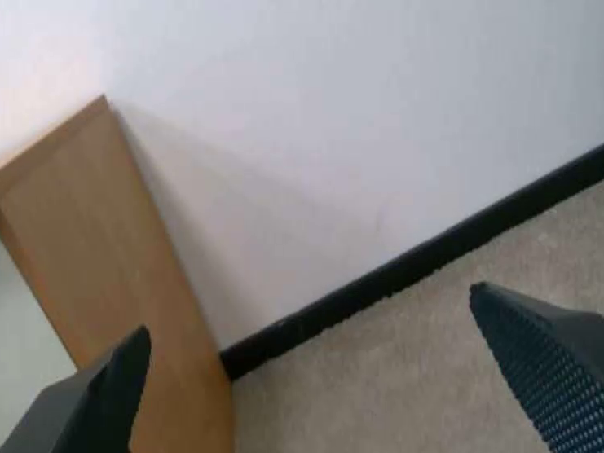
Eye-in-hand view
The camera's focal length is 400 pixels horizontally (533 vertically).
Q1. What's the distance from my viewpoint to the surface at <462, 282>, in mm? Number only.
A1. 726

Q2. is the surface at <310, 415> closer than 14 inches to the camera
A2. No

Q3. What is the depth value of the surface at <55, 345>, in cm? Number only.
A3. 32.7

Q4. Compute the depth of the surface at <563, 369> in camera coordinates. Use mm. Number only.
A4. 86

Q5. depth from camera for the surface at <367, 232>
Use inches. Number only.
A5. 28.2

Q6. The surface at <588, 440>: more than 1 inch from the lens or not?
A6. Yes

